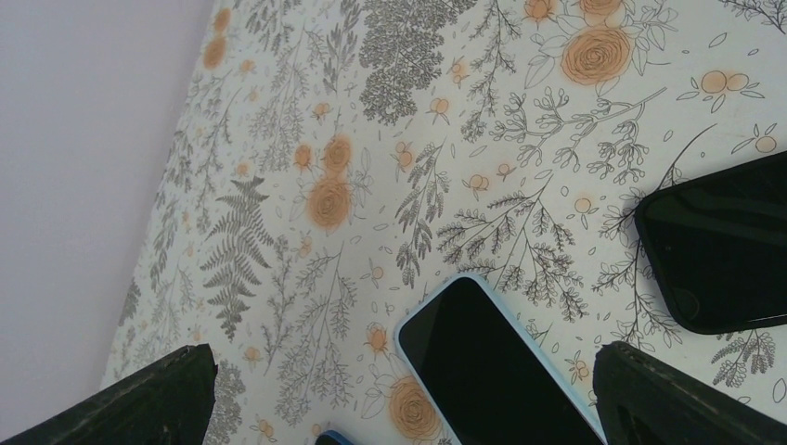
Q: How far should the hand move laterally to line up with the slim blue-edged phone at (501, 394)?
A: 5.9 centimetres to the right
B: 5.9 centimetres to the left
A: A: 5.9 centimetres to the right
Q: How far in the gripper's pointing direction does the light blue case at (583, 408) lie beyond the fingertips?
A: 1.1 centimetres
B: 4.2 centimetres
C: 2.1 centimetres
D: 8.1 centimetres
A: D: 8.1 centimetres
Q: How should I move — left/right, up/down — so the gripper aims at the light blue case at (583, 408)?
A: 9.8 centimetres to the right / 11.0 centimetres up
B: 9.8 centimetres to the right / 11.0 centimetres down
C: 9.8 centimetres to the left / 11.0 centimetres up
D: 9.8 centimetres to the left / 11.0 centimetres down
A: B: 9.8 centimetres to the right / 11.0 centimetres down
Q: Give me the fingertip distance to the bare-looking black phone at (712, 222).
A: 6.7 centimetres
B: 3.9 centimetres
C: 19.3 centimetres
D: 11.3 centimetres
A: C: 19.3 centimetres
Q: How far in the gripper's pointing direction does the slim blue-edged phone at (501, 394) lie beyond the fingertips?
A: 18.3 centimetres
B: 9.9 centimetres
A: B: 9.9 centimetres
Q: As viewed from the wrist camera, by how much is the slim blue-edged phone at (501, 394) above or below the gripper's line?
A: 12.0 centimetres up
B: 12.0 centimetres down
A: B: 12.0 centimetres down
